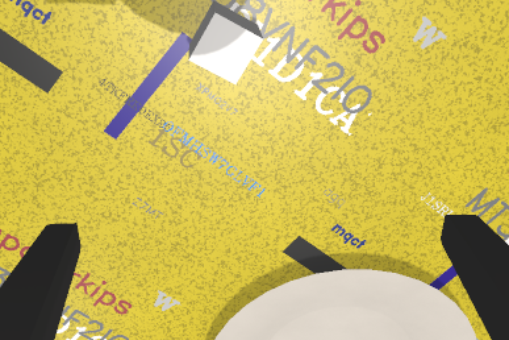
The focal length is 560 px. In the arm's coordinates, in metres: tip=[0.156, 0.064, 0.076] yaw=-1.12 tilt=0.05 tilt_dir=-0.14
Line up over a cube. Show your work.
Cube: at (225, 42)
Where the gripper would land: (228, 49)
Error right in the picture: about -0.002 m
Error up in the picture: about 0.003 m
Picture right, in the arm's axes = (cos(yaw), sin(yaw)) = (cos(-1.12), sin(-1.12)) = (0.436, -0.900)
Picture up, in the arm's axes = (-sin(yaw), cos(yaw)) = (0.900, 0.436)
Move = error right * picture right + error up * picture up = -0.002 * (0.436, -0.900) + 0.003 * (0.900, 0.436) = (0.002, 0.003) m
Target = tip + move = (0.156, 0.064) + (0.002, 0.003) = (0.158, 0.067) m
Distance to move = sqrt(0.002^2 + 0.003^2) = 0.004 m
Already lined up (within 0.02 m)? 0.004 < 0.02, so yes
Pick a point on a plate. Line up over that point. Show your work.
Plate: at (346, 335)
Where the gripper would land: (228, 49)
Error right in the picture: about 0.088 m
Error up in the picture: about -0.236 m
Picture right, in the arm's axes = (cos(yaw), sin(yaw)) = (cos(-1.12), sin(-1.12)) = (0.436, -0.900)
Picture up, in the arm's axes = (-sin(yaw), cos(yaw)) = (0.900, 0.436)
Move = error right * picture right + error up * picture up = 0.088 * (0.436, -0.900) + (-0.236) * (0.900, 0.436) = (-0.174, -0.182) m
Target = tip + move = (0.156, 0.064) + (-0.174, -0.182) = (-0.018, -0.118) m
Distance to move = sqrt((-0.174)^2 + (-0.182)^2) = 0.252 m
Already lined up (within 0.02 m)? 0.252 >= 0.02, so no
